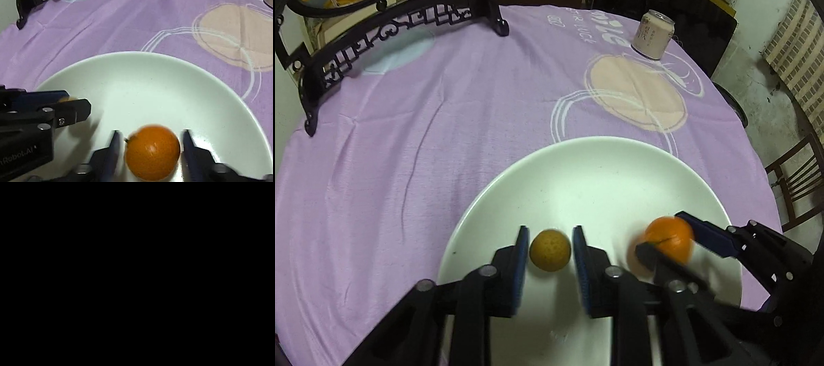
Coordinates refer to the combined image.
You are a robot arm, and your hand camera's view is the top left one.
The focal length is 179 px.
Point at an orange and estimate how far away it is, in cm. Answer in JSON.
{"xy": [153, 151], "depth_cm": 10.1}
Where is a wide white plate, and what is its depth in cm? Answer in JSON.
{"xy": [155, 74], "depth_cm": 17.1}
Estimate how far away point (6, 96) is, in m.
0.106
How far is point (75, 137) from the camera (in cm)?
16.0
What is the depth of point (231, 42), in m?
0.216
